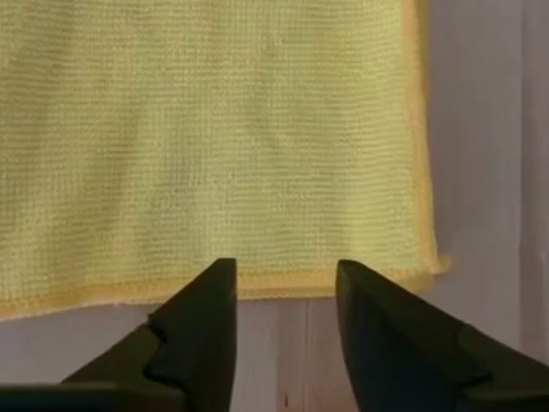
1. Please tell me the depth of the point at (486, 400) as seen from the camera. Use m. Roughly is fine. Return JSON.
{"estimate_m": 0.06}
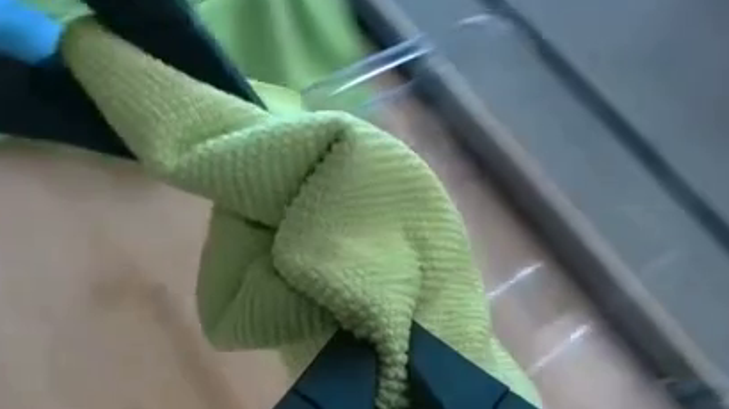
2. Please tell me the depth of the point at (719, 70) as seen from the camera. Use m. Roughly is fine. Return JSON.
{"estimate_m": 1.90}
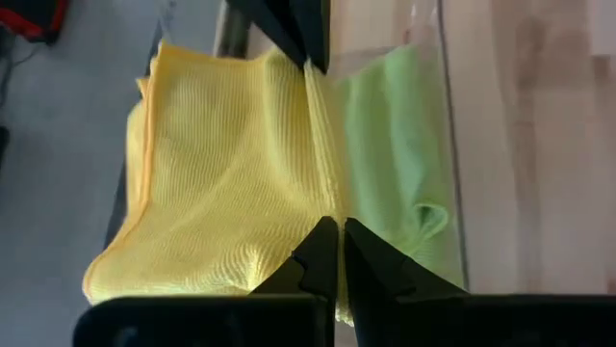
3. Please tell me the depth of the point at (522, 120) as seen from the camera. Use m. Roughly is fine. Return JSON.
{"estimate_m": 0.21}
